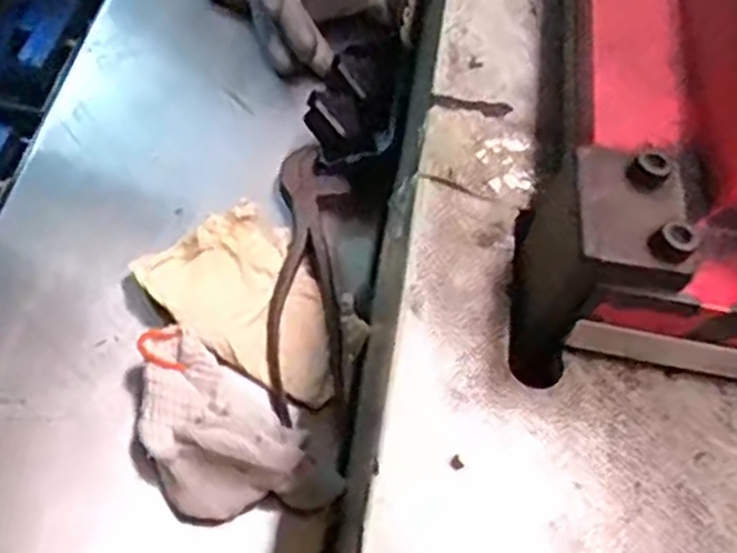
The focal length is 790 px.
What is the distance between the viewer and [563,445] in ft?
0.889

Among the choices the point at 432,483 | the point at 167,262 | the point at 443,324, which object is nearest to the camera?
the point at 432,483

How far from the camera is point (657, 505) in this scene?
26.3 centimetres

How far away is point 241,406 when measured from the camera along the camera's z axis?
39.5 centimetres

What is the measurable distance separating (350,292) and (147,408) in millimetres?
137

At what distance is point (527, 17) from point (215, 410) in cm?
24.9

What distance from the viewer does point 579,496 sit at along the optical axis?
0.859 feet

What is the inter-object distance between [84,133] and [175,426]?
22.9cm

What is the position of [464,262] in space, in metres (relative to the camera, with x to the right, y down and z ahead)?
(0.037, -0.005, 0.308)

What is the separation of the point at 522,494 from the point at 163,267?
0.262m

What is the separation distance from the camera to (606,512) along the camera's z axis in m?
0.260

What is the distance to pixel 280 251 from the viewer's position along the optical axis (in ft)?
1.553

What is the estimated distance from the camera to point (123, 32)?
22.02 inches

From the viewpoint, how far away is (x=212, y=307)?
1.434ft

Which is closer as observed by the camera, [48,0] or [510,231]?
[510,231]

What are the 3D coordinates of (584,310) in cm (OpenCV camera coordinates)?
(7.1, 1.1, 26.2)

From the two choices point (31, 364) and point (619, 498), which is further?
point (31, 364)

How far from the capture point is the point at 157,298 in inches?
17.10

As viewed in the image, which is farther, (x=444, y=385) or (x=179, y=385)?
(x=179, y=385)

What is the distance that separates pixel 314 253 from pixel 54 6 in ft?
1.010

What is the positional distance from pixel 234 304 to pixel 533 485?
0.231 metres

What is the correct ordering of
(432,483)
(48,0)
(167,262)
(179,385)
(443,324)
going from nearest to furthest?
(432,483) < (443,324) < (179,385) < (167,262) < (48,0)

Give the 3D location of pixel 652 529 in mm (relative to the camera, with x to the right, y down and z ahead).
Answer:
(92, 82, 258)
